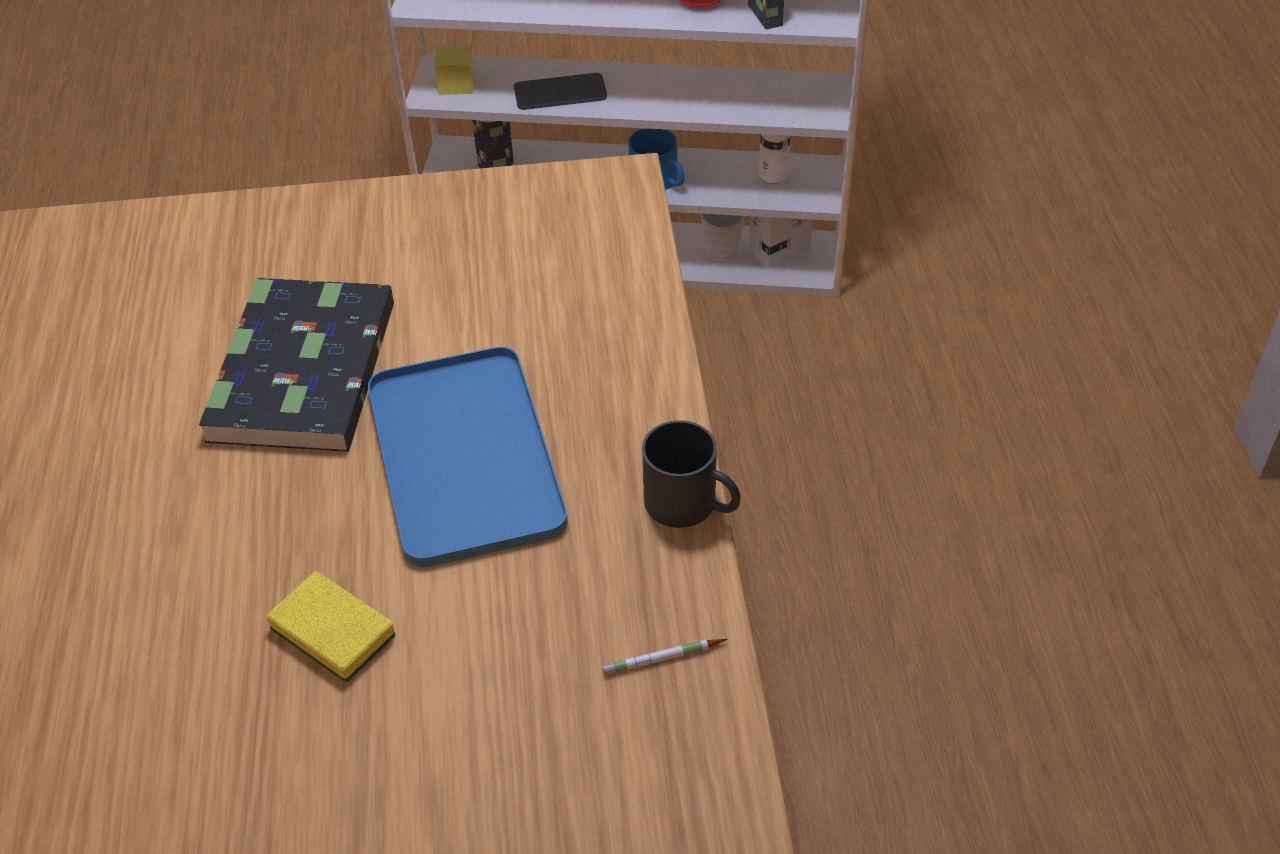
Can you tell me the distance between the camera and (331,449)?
175.7 centimetres

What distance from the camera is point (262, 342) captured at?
1.835m

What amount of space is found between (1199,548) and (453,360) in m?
1.290

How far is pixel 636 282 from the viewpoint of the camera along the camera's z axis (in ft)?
6.353

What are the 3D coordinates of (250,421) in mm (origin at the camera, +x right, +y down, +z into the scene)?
(-443, -6, 1749)

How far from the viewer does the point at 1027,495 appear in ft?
8.259

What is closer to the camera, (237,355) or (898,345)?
(237,355)

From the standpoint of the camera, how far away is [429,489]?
1.711m

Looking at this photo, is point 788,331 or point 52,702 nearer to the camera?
point 52,702

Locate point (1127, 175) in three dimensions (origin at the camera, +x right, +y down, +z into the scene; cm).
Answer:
(97.1, -50.1, 306.3)

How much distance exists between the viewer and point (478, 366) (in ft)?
6.032

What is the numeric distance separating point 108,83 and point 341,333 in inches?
71.80

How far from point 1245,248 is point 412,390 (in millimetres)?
1813

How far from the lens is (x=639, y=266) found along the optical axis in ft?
6.419

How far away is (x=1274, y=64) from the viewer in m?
3.304

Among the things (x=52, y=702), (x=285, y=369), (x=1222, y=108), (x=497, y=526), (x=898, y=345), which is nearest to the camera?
(x=52, y=702)

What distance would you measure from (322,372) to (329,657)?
39.8 centimetres
